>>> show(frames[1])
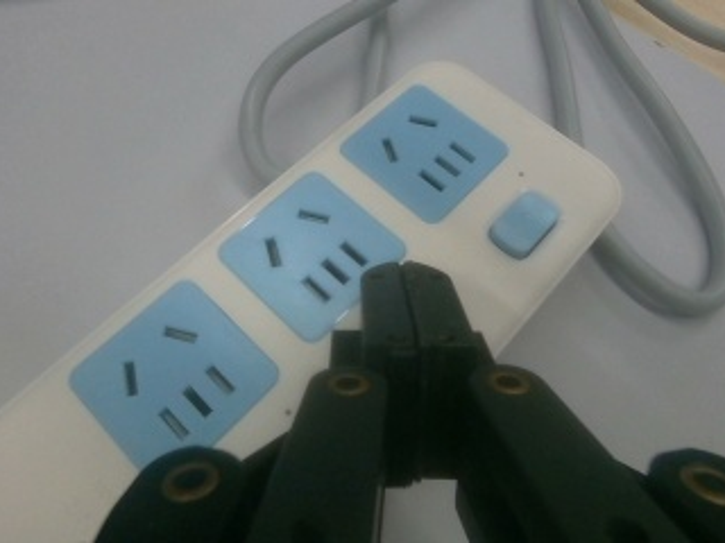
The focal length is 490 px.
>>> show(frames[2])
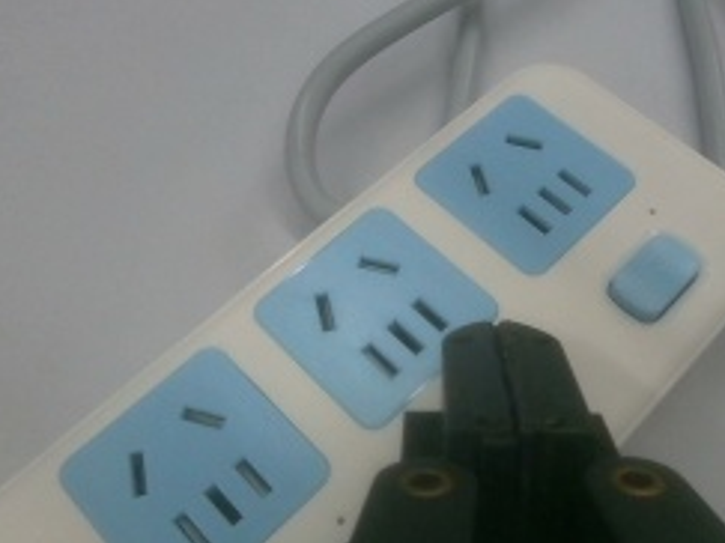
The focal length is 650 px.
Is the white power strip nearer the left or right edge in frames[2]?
right
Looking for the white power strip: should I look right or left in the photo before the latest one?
left
